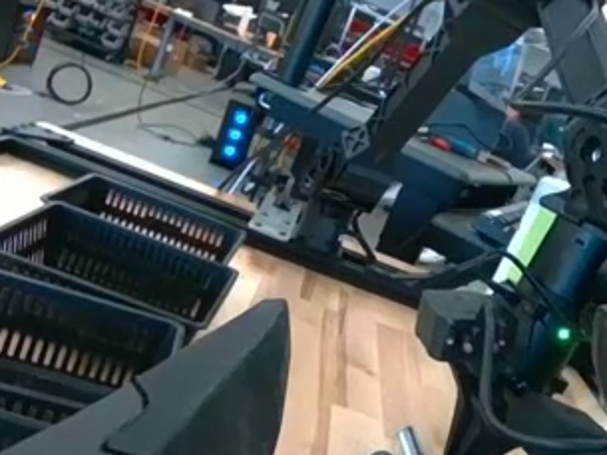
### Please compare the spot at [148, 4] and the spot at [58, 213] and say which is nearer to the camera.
spot at [58, 213]

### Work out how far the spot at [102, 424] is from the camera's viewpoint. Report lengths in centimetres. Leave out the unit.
6.7

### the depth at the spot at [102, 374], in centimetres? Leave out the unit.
44.8

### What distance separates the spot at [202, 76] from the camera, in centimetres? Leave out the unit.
473.9

